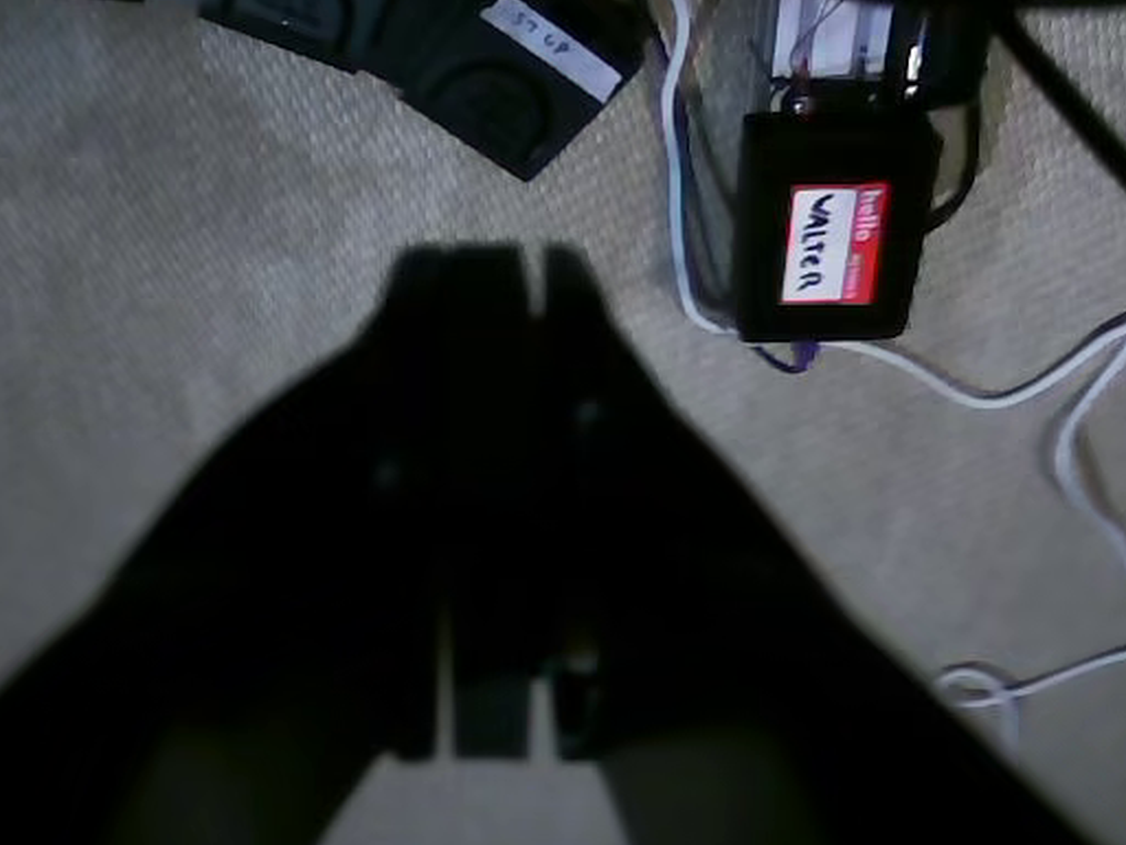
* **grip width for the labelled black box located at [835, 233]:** 8.7 cm
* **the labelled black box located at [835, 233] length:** 12.3 cm
